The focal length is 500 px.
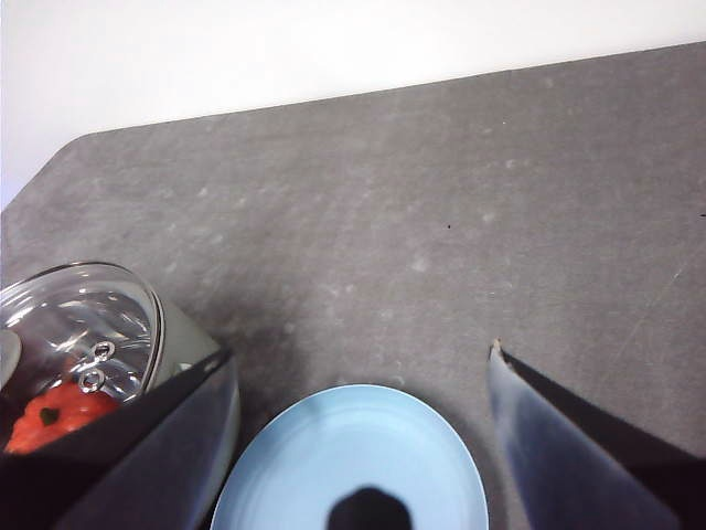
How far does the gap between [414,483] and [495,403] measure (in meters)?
0.271

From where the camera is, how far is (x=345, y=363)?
44.9 cm

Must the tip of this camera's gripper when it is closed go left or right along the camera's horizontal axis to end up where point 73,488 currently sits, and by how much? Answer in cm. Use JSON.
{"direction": "left", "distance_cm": 3.8}

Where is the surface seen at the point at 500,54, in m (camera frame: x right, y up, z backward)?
(0.183, 0.277, -0.662)

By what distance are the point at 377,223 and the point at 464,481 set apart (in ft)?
0.957

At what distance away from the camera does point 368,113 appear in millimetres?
706

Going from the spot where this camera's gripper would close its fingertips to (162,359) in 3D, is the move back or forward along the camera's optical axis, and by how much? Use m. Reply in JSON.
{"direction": "forward", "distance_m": 0.205}

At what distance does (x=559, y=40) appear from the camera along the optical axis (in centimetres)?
62.9

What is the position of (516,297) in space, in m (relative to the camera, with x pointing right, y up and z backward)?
(0.136, -0.030, -0.437)

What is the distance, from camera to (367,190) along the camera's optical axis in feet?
1.961

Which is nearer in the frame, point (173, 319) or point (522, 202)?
point (173, 319)

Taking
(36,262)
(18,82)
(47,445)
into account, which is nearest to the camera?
(47,445)

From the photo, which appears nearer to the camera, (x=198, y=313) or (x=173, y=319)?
(x=173, y=319)

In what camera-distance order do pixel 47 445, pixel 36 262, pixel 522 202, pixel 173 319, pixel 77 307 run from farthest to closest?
pixel 36 262
pixel 522 202
pixel 77 307
pixel 173 319
pixel 47 445

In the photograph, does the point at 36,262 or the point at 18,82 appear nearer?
the point at 36,262

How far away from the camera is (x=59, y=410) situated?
1.282 feet

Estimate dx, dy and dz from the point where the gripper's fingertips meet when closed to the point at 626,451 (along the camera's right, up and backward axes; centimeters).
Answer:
(4.3, -0.5, 5.3)

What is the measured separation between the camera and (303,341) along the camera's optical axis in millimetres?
479

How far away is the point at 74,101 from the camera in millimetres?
911

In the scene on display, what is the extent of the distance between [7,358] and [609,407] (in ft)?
1.373

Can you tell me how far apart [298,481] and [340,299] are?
0.175 m

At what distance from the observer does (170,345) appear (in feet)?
1.154

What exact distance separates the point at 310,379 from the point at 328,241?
17.1 cm

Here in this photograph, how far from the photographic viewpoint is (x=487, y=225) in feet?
1.647

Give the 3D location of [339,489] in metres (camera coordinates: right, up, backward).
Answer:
(-0.017, -0.170, -0.376)

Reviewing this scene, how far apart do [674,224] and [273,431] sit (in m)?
0.385

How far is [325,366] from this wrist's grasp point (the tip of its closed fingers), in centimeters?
32.8
